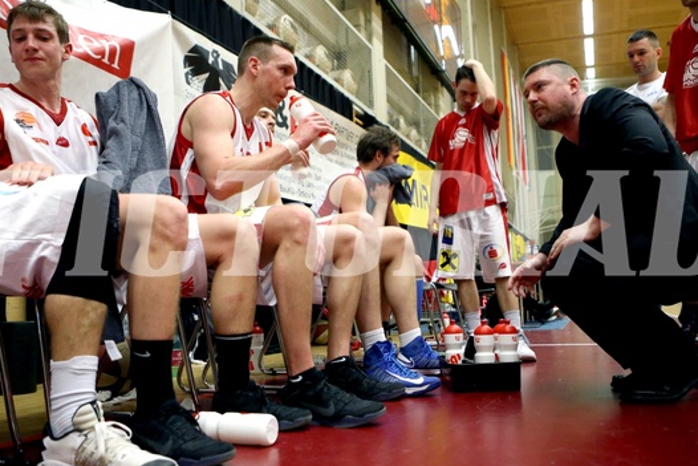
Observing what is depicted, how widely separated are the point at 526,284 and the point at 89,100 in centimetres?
185

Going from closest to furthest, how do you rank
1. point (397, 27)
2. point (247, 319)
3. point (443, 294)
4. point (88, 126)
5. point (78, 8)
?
point (247, 319) < point (88, 126) < point (78, 8) < point (443, 294) < point (397, 27)

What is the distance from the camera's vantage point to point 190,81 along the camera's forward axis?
10.5 feet

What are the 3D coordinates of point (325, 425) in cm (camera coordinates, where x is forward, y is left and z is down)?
(162, 6, 52)

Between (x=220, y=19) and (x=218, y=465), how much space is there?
334 cm

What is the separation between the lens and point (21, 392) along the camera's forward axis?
2.47 metres

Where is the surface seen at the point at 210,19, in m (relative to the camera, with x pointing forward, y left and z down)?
(3.80, 0.88, -1.36)

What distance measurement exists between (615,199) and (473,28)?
11.1 meters

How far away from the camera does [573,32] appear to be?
55.6ft

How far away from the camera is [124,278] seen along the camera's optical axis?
1512 mm

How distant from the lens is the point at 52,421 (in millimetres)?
1169

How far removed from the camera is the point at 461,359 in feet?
7.86

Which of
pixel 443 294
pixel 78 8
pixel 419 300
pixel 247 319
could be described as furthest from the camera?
pixel 443 294

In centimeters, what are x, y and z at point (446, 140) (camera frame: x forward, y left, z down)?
(374, -61, -58)

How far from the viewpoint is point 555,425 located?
1540mm

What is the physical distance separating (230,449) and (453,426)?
0.63 metres

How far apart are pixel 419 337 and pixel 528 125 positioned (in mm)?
17480

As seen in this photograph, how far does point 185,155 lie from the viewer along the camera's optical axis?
1894mm

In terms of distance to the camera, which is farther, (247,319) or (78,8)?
(78,8)

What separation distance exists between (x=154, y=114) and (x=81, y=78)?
55cm

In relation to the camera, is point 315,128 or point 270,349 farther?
point 270,349

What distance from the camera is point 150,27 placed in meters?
2.86
